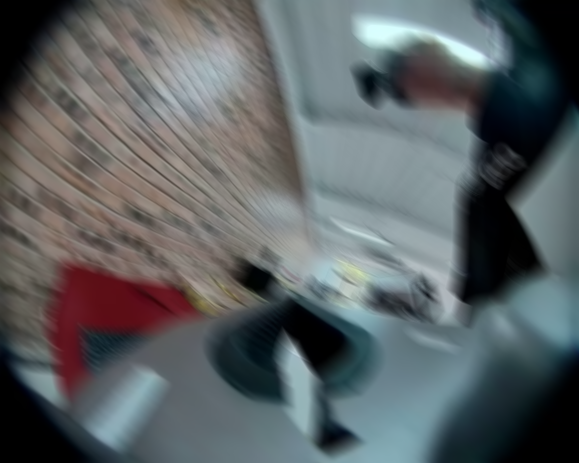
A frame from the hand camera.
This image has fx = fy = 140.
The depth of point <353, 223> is 3.63 m.
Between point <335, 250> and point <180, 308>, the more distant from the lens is point <335, 250>.
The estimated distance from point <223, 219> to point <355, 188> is 2.38 m.
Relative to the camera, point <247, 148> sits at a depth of 0.89 m.
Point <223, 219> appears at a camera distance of 0.93 m.
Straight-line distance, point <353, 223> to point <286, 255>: 2.27 m.
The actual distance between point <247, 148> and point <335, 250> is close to 5.36 m.
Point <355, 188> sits 2.41 m from the camera.
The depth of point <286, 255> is 2.48 m.
